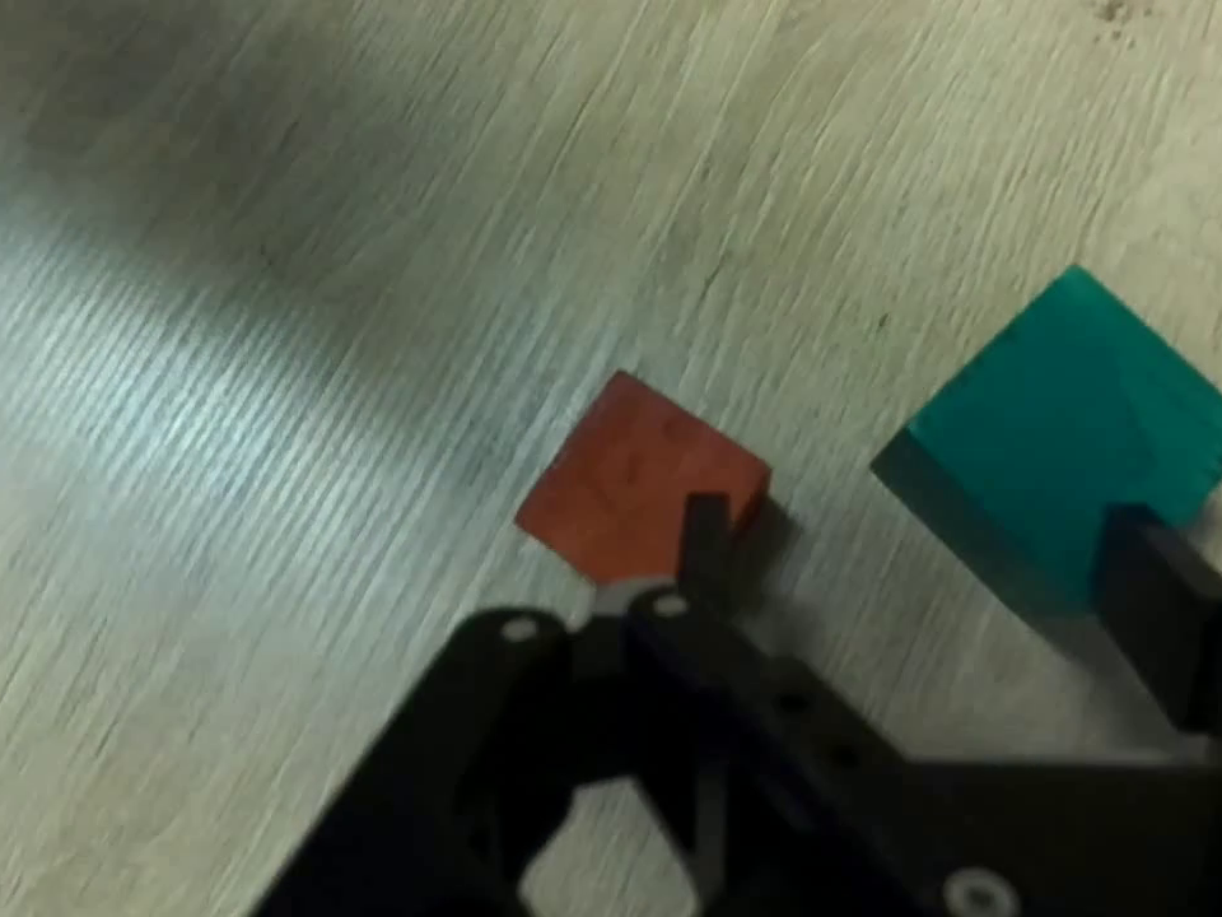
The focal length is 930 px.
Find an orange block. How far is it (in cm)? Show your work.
Pixel: (619, 470)
Edge pixels: (588, 581), (700, 420)
Apparent size = sqrt((700 - 588)^2 + (581 - 420)^2) = 196 px
Actual size: about 3.9 cm
Depth = focal length * actual size / apparent size = 930 * 3.9 / 196 = 18.5 cm
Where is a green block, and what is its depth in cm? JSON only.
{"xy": [1069, 433], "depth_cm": 17.9}
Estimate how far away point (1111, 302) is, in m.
0.185
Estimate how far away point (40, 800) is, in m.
0.214
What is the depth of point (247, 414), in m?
0.232
